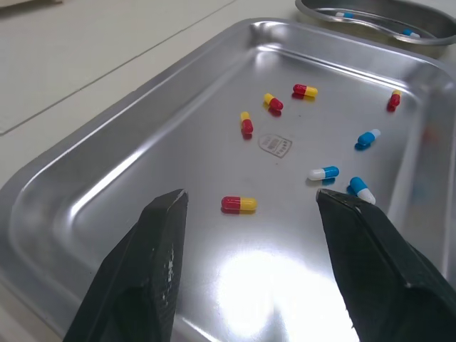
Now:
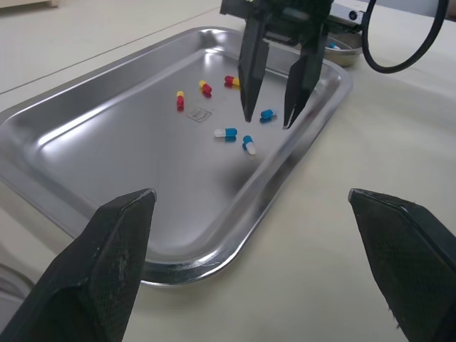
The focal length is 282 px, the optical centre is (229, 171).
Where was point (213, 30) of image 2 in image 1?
[268, 23]
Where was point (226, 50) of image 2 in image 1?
[285, 48]
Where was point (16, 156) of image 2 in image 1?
[45, 243]
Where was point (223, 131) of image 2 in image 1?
[320, 171]
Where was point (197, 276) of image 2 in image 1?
out of view
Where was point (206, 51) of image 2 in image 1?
[259, 50]
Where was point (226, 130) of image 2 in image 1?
[325, 169]
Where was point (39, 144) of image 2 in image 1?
[72, 214]
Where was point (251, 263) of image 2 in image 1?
out of view
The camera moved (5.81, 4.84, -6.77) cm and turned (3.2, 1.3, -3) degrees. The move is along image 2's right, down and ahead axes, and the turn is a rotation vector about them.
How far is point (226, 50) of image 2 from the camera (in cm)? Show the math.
Same point in image 1: (285, 48)
Lens distortion: small
With the camera's turn undone = (285, 48) rotated by (-3.2, -1.3, 3) degrees = (283, 70)
Shift in x = 283 − 226 = 57 px
Pixels from centre = 283 − 229 = 54 px
Depth = (focal length × move right − pixels from centre × move ahead) ÷ shift = (282 × 5.81 − 54 × (-6.77)) ÷ 57 = (1638.42 − (-365.58)) ÷ 57 = 2004 ÷ 57 = 35.2 cm
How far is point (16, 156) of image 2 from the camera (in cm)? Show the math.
Same point in image 1: (45, 243)
Lens distortion: small
With the camera's turn undone = (45, 243) rotated by (-3.2, -1.3, 3) degrees = (29, 251)
Shift in y = 251 − 156 = 95 px
Pixels from centre = 251 − 171 = 80 px
Depth = (focal length × move down − pixels from centre × move ahead) ÷ shift = (282 × 4.84 − 80 × (-6.77)) ÷ 95 = (1364.88 − (-541.6)) ÷ 95 = 1906.48 ÷ 95 = 20.1 cm
